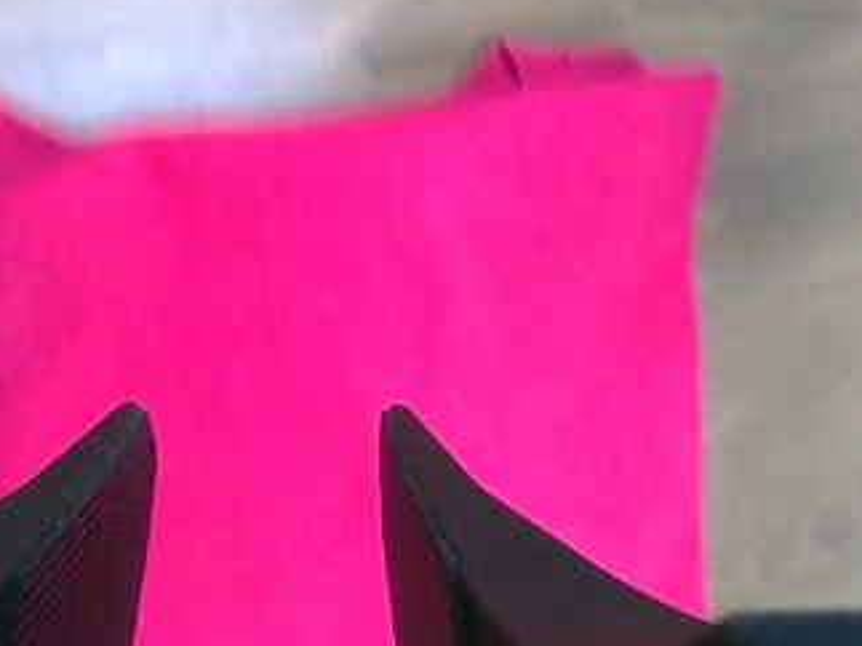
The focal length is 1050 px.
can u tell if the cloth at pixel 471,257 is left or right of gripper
right

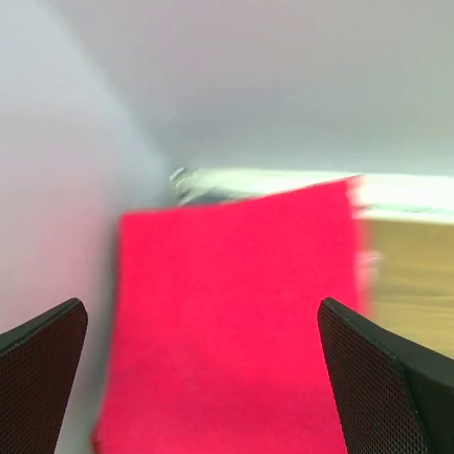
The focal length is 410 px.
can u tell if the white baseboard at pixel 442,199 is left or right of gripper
right

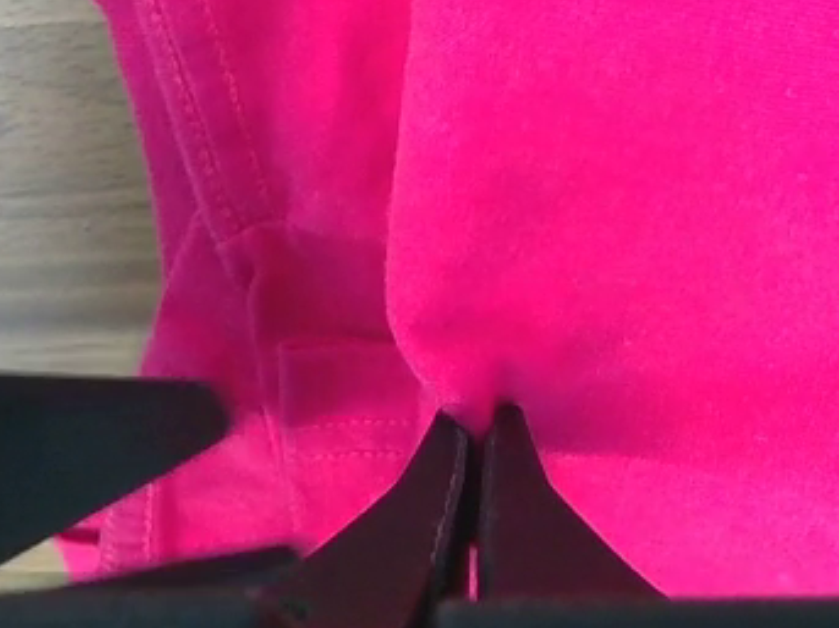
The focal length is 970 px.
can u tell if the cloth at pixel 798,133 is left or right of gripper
right

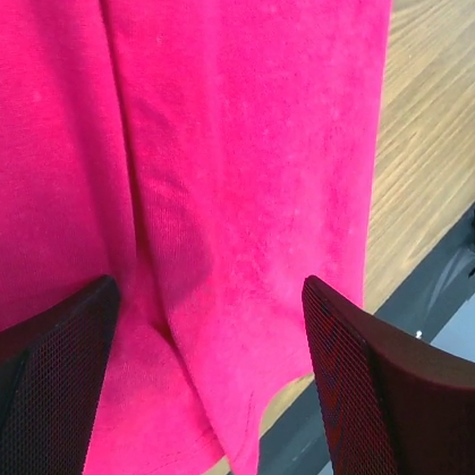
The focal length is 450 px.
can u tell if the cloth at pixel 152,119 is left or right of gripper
left

